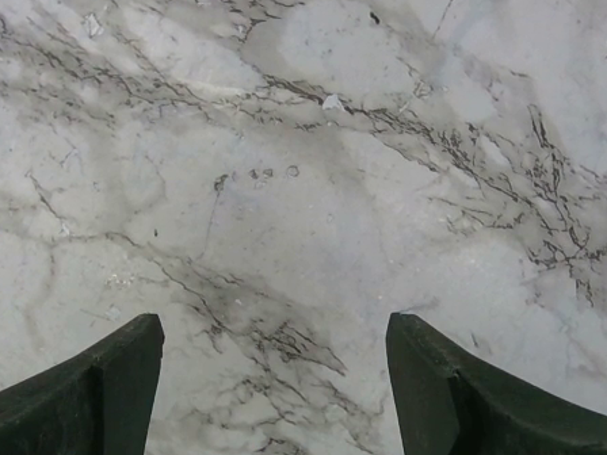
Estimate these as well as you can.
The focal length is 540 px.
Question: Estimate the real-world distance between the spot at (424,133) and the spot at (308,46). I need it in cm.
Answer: Roughly 6.9cm

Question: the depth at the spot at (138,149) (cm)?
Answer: Roughly 26.3cm

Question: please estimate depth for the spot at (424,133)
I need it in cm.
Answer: Roughly 25.6cm

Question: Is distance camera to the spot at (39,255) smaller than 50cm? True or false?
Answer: True

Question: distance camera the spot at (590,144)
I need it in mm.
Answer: Roughly 253mm

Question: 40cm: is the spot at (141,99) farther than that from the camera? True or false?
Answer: False

